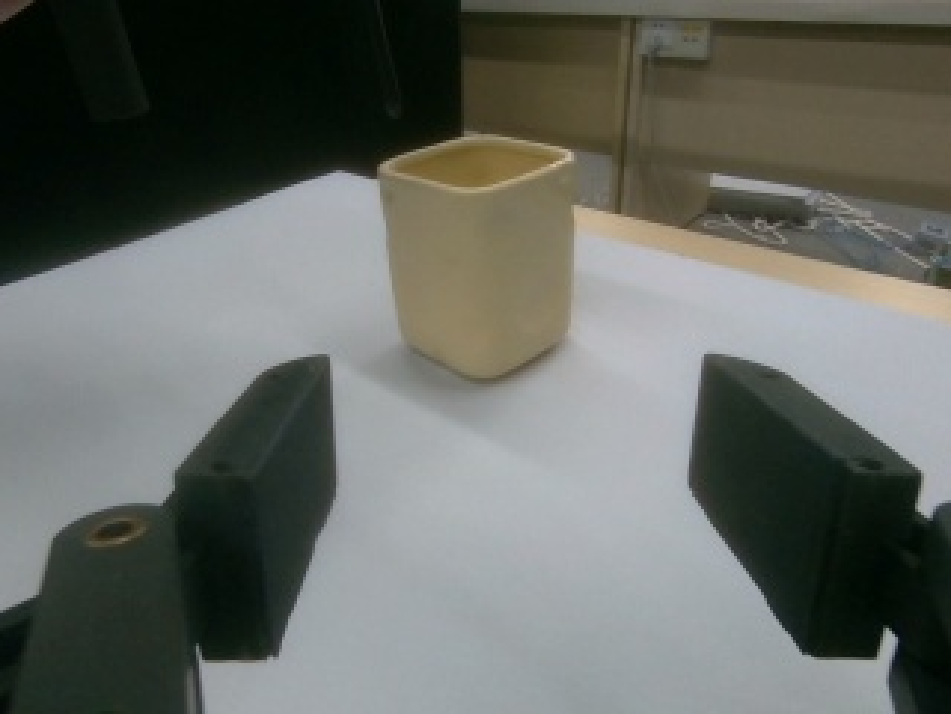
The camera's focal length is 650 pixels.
[INFO] real length of the cream square cup: 14 cm
[INFO] the cream square cup measured width: 10 cm
